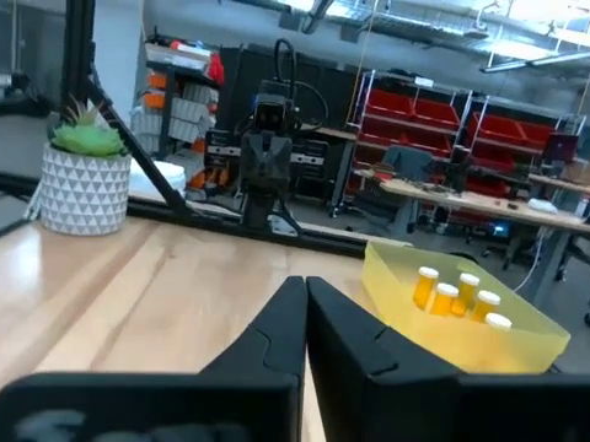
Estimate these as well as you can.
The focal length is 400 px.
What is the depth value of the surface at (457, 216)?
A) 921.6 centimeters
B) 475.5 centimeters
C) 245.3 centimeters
B) 475.5 centimeters

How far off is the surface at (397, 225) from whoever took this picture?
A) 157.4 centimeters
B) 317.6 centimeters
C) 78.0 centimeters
B) 317.6 centimeters

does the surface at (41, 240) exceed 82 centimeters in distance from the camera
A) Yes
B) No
B) No

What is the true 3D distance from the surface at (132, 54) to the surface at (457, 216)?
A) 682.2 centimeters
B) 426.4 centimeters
B) 426.4 centimeters

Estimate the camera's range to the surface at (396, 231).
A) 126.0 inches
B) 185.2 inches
A) 126.0 inches

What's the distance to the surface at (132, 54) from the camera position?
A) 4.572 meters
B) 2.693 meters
A) 4.572 meters

